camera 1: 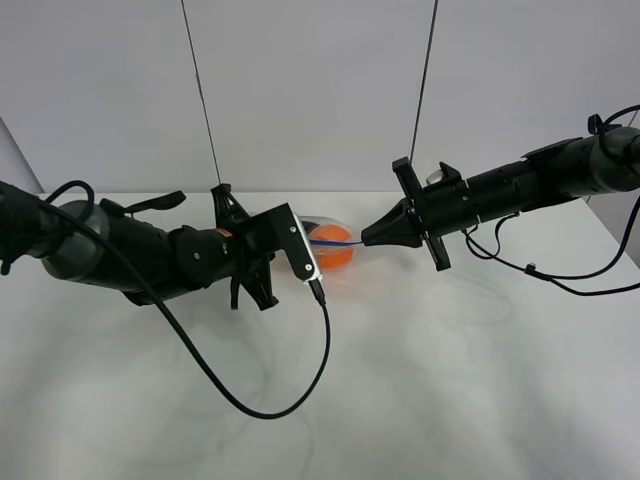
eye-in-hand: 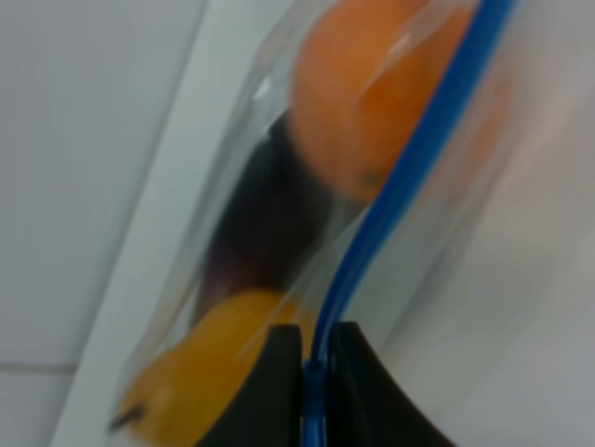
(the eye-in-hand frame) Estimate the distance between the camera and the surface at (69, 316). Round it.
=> 42 cm
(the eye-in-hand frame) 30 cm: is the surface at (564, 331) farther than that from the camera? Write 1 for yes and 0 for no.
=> 0
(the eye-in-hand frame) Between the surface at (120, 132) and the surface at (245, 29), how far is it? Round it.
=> 13 cm
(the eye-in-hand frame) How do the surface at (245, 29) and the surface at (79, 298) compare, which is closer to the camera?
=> The surface at (245, 29)
